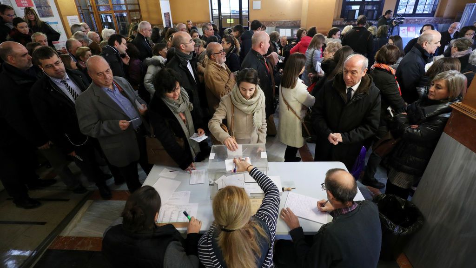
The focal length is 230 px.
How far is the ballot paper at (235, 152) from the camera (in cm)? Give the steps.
Edges: (227, 151), (242, 151)
True size ≈ 13.3 cm
Size in the image = 242 - 227 = 15 px
Depth = focal length · true size / size in the image = 230 · 13.3 / 15 = 203.9 cm
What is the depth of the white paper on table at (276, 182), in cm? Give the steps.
Edges: (271, 176), (281, 192)
True size ≈ 16.2 cm
Size in the image = √((281 - 271)² + (192 - 176)²) = 19 px
Depth = focal length · true size / size in the image = 230 · 16.2 / 19 = 196.1 cm
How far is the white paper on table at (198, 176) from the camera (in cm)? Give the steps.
Edges: (190, 177), (205, 177)
True size ≈ 13.5 cm
Size in the image = 205 - 190 = 15 px
Depth = focal length · true size / size in the image = 230 · 13.5 / 15 = 207.0 cm
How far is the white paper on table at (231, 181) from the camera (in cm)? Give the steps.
Edges: (215, 182), (244, 180)
True size ≈ 23.8 cm
Size in the image = √((244 - 215)² + (182 - 180)²) = 29 px
Depth = focal length · true size / size in the image = 230 · 23.8 / 29 = 188.8 cm
